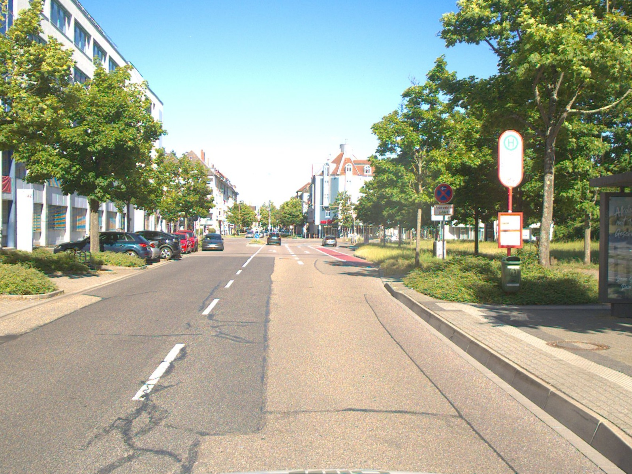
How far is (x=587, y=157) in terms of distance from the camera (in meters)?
27.9

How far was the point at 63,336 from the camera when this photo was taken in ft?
30.3

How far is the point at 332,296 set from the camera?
15.5m

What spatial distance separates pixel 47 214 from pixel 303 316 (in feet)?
124

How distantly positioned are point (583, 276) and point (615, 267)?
12.3ft

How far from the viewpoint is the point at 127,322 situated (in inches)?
414

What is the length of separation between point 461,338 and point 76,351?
548 cm

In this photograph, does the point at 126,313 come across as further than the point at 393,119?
No

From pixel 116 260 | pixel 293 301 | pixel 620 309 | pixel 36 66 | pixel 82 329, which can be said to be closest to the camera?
pixel 82 329

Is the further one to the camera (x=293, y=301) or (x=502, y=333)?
(x=293, y=301)

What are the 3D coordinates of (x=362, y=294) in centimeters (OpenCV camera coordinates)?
(119, 142, 1644)

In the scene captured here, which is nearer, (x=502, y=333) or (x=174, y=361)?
(x=174, y=361)

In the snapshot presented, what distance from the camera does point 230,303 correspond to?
1337 cm

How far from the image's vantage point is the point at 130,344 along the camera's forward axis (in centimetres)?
854

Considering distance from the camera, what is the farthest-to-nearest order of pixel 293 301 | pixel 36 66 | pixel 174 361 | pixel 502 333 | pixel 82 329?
pixel 36 66 > pixel 293 301 > pixel 82 329 > pixel 502 333 > pixel 174 361

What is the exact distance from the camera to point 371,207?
67931mm

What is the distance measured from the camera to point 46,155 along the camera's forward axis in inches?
935

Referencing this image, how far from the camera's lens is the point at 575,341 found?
8526mm

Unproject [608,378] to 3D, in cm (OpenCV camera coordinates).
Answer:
(283, 130, 622)

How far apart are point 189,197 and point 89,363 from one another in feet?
165

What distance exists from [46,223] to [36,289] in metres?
32.2

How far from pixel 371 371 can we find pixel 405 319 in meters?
4.93

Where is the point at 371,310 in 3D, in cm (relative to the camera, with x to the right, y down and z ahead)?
(114, 144, 1322)
